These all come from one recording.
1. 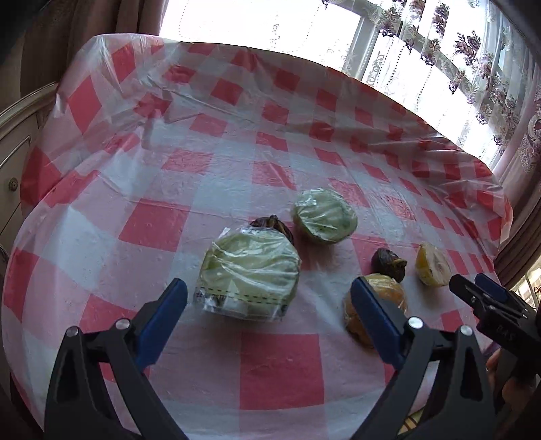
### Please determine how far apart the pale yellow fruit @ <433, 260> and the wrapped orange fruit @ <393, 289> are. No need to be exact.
Straight line: 10 centimeters.

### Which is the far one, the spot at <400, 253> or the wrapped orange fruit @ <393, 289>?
Probably the spot at <400, 253>.

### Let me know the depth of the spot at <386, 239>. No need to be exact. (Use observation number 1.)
23 centimeters.

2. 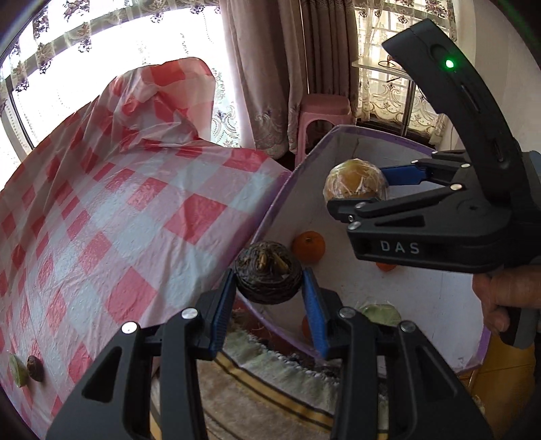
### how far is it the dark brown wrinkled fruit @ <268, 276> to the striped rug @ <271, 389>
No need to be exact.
They're about 9 centimeters apart.

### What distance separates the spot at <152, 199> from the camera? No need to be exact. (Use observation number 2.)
Roughly 24 centimeters.

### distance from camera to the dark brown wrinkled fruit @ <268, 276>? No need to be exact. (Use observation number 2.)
Depth: 11 centimeters.

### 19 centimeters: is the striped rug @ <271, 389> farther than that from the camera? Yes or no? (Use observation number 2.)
no

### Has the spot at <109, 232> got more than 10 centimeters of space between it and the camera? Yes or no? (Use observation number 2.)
yes

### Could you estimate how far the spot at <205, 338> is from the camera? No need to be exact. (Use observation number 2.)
It's about 7 centimeters away.

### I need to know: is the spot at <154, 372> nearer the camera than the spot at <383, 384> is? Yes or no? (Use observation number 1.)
yes

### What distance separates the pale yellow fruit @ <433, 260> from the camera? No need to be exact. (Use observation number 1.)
Roughly 18 centimeters.

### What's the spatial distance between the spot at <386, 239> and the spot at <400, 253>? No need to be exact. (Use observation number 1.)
~3 centimeters

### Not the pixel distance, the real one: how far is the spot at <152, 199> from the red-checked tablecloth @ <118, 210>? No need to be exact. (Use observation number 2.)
Straight line: 6 centimeters.

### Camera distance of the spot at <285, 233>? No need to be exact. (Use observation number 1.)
I'd say 17 centimeters.

